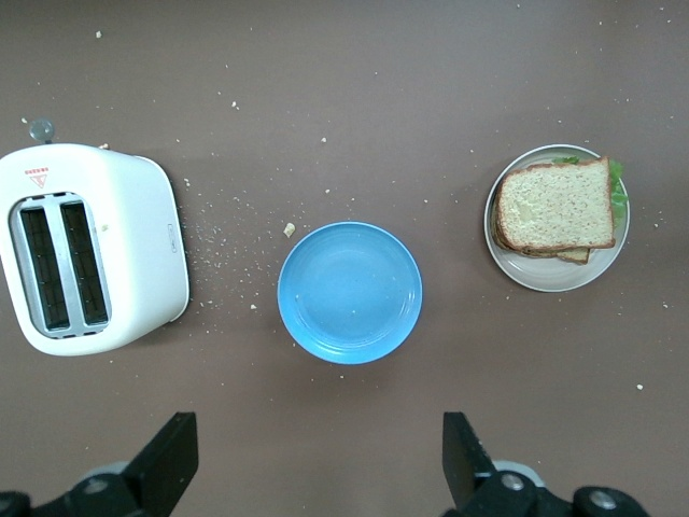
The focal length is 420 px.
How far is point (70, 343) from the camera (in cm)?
43.2
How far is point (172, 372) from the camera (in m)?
0.609
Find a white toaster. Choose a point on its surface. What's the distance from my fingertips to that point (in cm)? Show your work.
Where the fingertips would meet: pixel (322, 421), depth ≈ 16.4 cm
White toaster: pixel (94, 263), depth ≈ 45.0 cm
Ahead = object depth − fingertip depth = 45.0 − 16.4 = 28.6 cm
Right of the fingertips ≈ -26.6 cm
Down from the fingertips ≈ -6.2 cm
Total distance = √(ahead² + right² + down²) = √(28.6² + (-26.6)² + (-6.2)²) = 39.5 cm
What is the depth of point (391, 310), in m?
0.588
